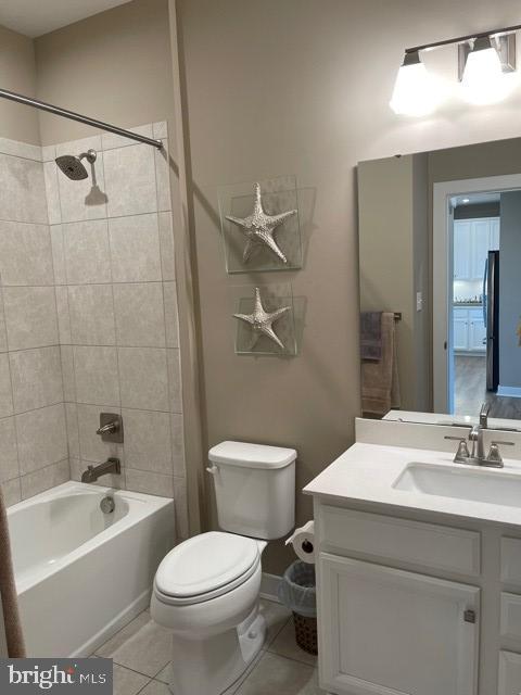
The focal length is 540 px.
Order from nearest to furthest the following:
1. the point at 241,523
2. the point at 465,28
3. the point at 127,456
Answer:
the point at 465,28
the point at 241,523
the point at 127,456

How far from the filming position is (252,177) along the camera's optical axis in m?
2.35

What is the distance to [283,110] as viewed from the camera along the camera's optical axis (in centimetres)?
223

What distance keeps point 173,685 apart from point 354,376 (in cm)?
136

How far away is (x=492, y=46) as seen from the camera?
1776 millimetres

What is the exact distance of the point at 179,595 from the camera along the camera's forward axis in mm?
1832

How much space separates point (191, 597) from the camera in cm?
183

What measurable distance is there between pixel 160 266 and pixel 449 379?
1.41 meters

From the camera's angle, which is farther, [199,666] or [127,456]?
[127,456]

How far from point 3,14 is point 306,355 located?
2.16 meters

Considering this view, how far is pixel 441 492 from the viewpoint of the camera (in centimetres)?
192

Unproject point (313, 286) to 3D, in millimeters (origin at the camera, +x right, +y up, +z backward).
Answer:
(222, 259, -2281)

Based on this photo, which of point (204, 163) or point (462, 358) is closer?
point (462, 358)

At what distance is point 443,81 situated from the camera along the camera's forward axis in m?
1.93

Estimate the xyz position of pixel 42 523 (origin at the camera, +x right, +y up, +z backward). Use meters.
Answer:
(-1.10, -0.89, -2.74)

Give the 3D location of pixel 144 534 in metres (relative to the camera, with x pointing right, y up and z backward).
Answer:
(-0.54, -0.88, -2.53)

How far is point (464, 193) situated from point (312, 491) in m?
1.19

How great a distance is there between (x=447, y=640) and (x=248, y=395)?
1.26 m

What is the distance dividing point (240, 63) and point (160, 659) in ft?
8.18

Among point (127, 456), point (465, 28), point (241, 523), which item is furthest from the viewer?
point (127, 456)

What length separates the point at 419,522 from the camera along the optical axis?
1.59 metres

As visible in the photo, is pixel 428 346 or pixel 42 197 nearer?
pixel 428 346

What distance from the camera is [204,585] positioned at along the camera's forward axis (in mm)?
1861
